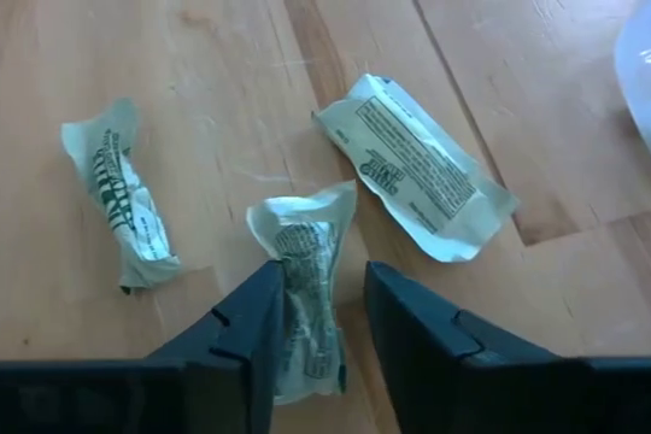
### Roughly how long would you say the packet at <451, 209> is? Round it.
Roughly 6 cm

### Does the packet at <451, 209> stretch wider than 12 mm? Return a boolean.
True

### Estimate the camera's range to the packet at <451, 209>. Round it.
Roughly 11 cm

